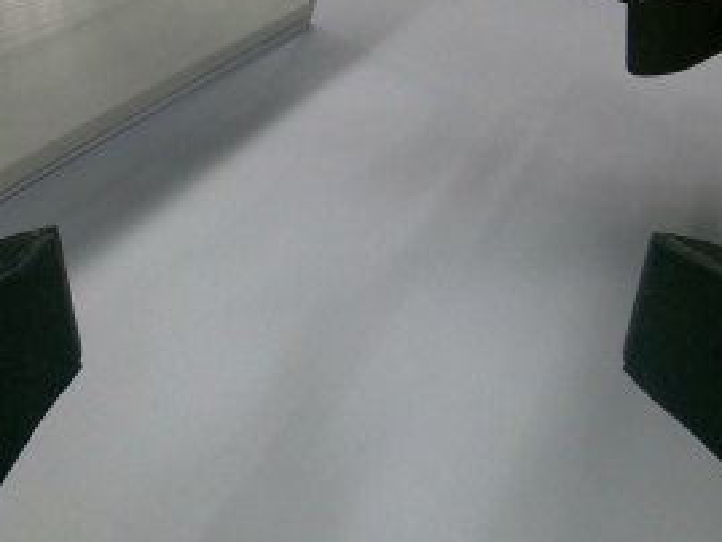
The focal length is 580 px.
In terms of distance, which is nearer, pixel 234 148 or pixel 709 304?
pixel 709 304

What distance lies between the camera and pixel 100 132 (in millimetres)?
243

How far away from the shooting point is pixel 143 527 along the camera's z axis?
152mm

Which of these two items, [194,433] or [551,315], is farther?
[551,315]

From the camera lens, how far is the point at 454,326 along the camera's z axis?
223 mm

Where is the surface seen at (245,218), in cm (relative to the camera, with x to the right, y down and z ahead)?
(-4.8, -2.2, 23.8)

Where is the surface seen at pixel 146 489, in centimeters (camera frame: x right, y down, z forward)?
(-6.0, 6.2, 15.9)

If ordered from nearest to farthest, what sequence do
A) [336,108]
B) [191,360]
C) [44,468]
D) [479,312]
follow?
[44,468]
[191,360]
[479,312]
[336,108]

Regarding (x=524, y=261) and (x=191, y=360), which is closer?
(x=191, y=360)

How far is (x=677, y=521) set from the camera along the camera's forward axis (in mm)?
189

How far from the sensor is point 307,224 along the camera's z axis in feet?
0.796

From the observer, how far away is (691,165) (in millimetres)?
328

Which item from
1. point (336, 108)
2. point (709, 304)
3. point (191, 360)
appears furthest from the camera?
point (336, 108)

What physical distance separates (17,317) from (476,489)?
14.8 centimetres

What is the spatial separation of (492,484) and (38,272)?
0.151 meters

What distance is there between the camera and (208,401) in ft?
0.593

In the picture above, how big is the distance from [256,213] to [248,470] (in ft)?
0.361

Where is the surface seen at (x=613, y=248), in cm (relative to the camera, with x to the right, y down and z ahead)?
(11.2, -1.0, 27.1)

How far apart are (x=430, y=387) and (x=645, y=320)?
116 millimetres

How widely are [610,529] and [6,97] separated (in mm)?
277

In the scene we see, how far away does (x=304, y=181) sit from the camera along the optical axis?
0.260 metres

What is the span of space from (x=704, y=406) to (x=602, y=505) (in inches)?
4.73

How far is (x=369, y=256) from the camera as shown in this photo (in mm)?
237
